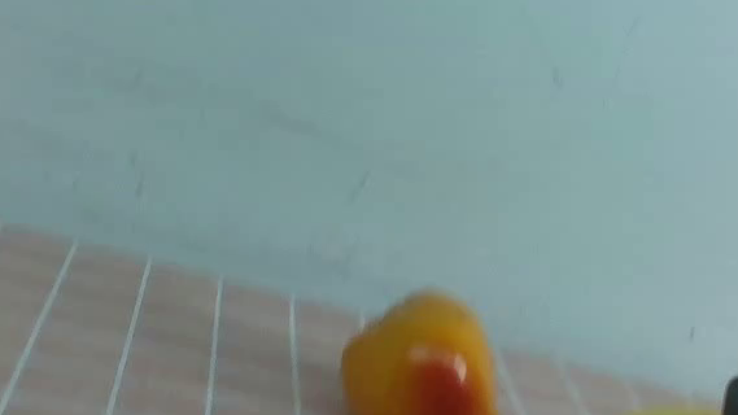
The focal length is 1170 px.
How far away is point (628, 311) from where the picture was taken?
73.8 centimetres

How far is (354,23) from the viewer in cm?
66.4

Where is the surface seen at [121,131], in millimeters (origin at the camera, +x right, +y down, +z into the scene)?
(-144, -44, 681)

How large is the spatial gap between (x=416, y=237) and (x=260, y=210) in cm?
9.7

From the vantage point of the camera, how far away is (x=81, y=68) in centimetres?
66.7

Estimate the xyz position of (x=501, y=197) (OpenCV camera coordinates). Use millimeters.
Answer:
(80, -6, 707)

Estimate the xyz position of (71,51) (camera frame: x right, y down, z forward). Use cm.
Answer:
(-16.8, -8.9, 66.3)

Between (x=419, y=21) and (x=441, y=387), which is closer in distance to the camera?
(x=441, y=387)

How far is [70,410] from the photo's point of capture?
0.525 metres

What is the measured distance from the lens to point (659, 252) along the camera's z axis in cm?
72.5

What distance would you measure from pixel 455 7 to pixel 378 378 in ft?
0.731

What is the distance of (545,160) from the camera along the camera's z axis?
699mm

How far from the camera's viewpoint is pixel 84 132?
681 mm

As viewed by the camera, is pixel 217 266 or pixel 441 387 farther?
pixel 217 266

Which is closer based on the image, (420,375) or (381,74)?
(420,375)

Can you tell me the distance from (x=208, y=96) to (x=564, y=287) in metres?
0.249

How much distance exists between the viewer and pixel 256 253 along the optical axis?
28.03 inches

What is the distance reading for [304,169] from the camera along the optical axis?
695mm

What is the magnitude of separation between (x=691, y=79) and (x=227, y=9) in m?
0.274

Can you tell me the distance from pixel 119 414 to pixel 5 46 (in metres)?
0.241

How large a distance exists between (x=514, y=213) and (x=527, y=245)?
23 mm
